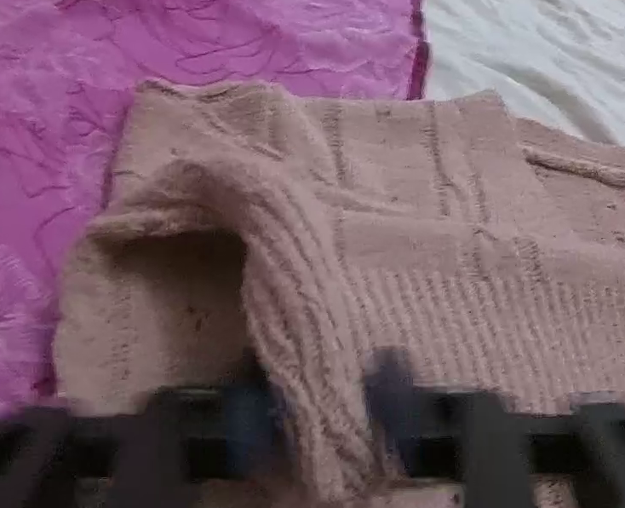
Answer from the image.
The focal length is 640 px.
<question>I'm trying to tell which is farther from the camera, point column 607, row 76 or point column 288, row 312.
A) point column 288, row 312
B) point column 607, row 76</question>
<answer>B</answer>
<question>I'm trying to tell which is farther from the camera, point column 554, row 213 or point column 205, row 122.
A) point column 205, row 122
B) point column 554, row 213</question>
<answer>B</answer>
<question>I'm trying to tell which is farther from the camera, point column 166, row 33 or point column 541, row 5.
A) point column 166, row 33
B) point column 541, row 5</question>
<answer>B</answer>
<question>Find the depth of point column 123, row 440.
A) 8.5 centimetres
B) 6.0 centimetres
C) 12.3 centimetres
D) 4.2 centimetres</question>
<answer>A</answer>
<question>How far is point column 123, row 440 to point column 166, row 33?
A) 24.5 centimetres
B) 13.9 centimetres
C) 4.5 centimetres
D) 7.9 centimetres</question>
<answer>A</answer>
